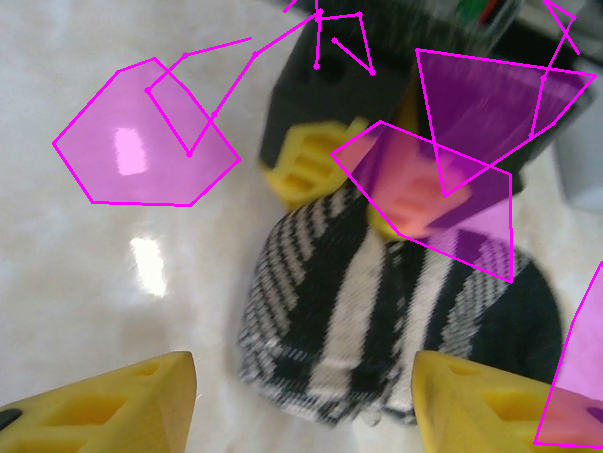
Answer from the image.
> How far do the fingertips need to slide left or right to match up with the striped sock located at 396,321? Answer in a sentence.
That's 2.9 cm to the right.
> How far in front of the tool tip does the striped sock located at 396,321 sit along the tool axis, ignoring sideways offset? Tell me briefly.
2.1 cm.
